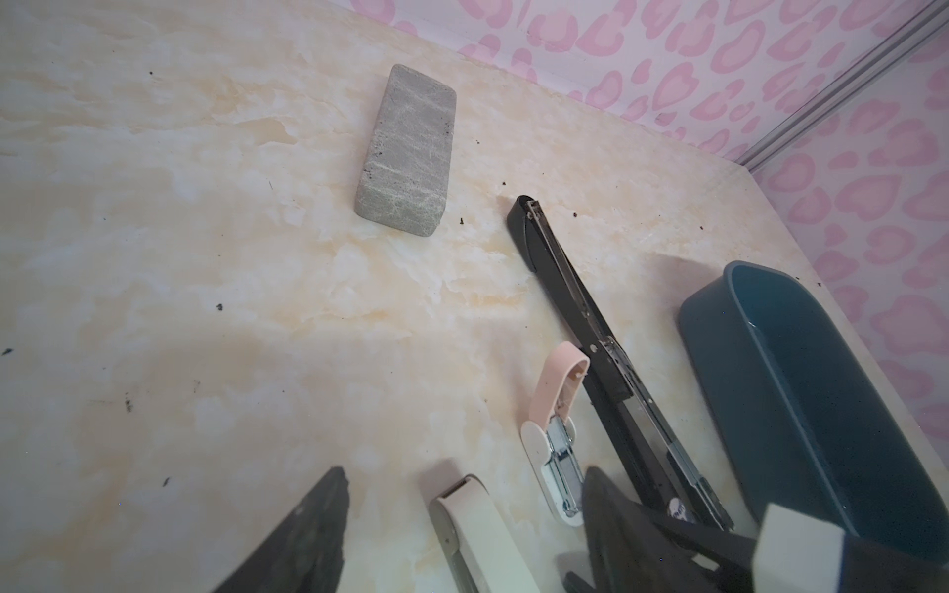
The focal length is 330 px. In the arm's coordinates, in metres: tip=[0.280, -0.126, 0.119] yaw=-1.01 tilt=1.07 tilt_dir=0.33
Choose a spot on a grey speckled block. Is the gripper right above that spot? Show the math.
Grey speckled block: at (403, 182)
Going straight down, the gripper lands at: (379, 504)
Gap right in the image ≈ -0.014 m (measured parallel to the ground, though from here the point appears right of the landing spot)
Gap up in the image ≈ 0.193 m
Image right, in the arm's axes = (cos(yaw), sin(yaw)) = (cos(-1.01), sin(-1.01)) = (0.532, -0.847)
Image up, in the arm's axes = (-sin(yaw), cos(yaw)) = (0.847, 0.532)
Move = gap right × image right + gap up × image up = -0.014 × (0.532, -0.847) + 0.193 × (0.847, 0.532) = (0.156, 0.115) m
Target = tip + move = (0.280, -0.126) + (0.156, 0.115) = (0.436, -0.011) m
Distance to move = √(0.156² + 0.115²) = 0.194 m
Lined up (within 0.02 m)? 0.194 ≥ 0.02, so no
